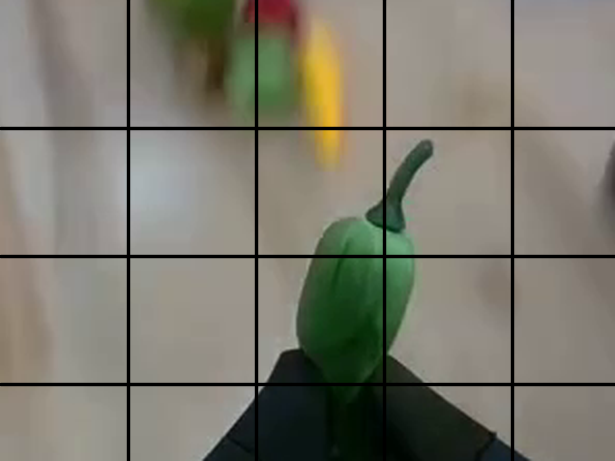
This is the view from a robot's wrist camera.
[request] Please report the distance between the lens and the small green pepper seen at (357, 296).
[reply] approx. 3.8in
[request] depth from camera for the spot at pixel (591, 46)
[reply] approx. 12.1in
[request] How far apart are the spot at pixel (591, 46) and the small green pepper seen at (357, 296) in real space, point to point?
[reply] approx. 10.1in
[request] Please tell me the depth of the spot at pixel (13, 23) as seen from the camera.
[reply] approx. 13.6in
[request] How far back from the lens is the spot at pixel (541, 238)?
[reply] approx. 10.5in
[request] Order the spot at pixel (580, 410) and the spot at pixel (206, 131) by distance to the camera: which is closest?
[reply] the spot at pixel (580, 410)
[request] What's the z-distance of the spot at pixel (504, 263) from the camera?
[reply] approx. 10.4in
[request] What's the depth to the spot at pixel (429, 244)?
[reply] approx. 10.6in
